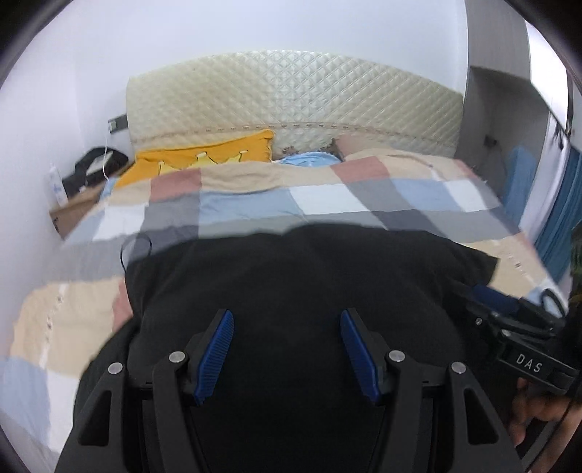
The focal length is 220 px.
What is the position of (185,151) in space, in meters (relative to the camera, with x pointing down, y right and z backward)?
(-0.409, -0.413, -0.756)

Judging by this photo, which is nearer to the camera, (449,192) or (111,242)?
(111,242)

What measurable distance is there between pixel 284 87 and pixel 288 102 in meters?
0.072

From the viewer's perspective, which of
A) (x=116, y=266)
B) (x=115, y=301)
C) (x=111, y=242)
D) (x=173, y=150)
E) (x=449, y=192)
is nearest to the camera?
(x=115, y=301)

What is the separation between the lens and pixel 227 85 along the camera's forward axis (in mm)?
706

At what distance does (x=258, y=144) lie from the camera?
0.771 m

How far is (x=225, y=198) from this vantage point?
1.993 feet

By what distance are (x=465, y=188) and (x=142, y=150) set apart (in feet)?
4.728

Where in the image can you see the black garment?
[291, 269]

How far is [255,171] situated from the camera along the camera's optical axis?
0.658 metres

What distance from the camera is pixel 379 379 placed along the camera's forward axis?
0.222ft

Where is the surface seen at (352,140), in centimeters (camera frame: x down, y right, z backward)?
(-48.2, 26.9, -83.3)

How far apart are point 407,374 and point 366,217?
0.534m

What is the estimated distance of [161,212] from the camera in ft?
1.796

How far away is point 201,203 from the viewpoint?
0.585 m

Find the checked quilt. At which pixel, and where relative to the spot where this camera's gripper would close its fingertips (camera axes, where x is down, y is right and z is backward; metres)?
[327,197], offset (-0.198, 0.112, -0.492)

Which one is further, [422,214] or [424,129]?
[424,129]

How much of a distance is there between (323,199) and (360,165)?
25.0cm

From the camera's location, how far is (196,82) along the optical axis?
2.200 feet
